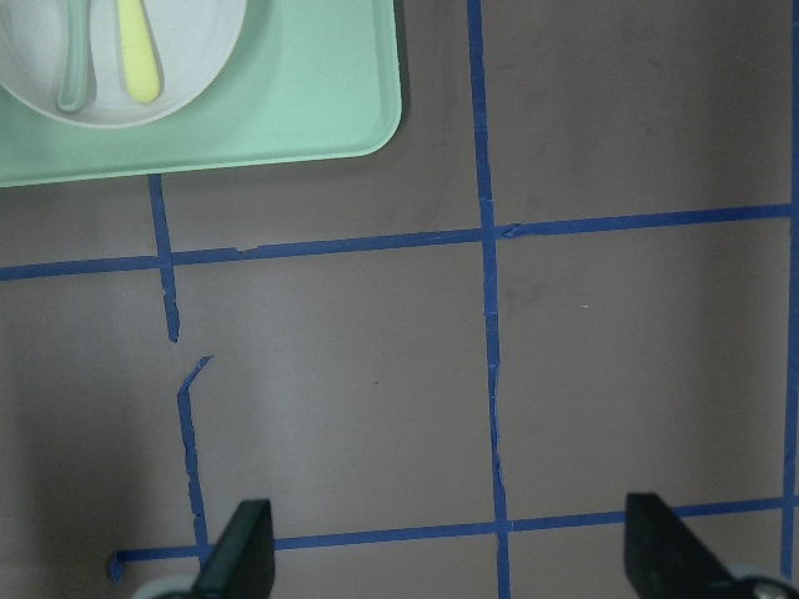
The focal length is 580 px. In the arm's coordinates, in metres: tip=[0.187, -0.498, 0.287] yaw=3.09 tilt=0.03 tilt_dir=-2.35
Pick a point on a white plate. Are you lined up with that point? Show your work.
White plate: pixel (195, 31)
Where the gripper would land: (413, 345)
Gap right in the image: about -0.148 m
Gap up in the image: about 0.230 m
Image right, in the arm's axes = (cos(yaw), sin(yaw)) = (cos(3.09), sin(3.09)) = (-0.999, 0.052)
Image up, in the arm's axes = (-sin(yaw), cos(yaw)) = (-0.052, -0.999)
Move = gap right * image right + gap up * image up = -0.148 * (-0.999, 0.052) + 0.230 * (-0.052, -0.999) = (0.136, -0.237) m
New position = tip + move = (0.187, -0.498) + (0.136, -0.237) = (0.323, -0.735) m
Distance to move = sqrt(0.136^2 + (-0.237)^2) = 0.273 m
Lined up (within 0.02 m)? 0.273 >= 0.02, so no
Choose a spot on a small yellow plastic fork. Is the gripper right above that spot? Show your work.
Small yellow plastic fork: pixel (142, 80)
Where the gripper would land: (413, 345)
Gap right in the image: about -0.186 m
Gap up in the image: about 0.197 m
Image right, in the arm's axes = (cos(yaw), sin(yaw)) = (cos(3.09), sin(3.09)) = (-0.999, 0.052)
Image up, in the arm's axes = (-sin(yaw), cos(yaw)) = (-0.052, -0.999)
Move = gap right * image right + gap up * image up = -0.186 * (-0.999, 0.052) + 0.197 * (-0.052, -0.999) = (0.176, -0.206) m
New position = tip + move = (0.187, -0.498) + (0.176, -0.206) = (0.363, -0.704) m
Distance to move = sqrt(0.176^2 + (-0.206)^2) = 0.271 m
Lined up (within 0.02 m)? 0.271 >= 0.02, so no
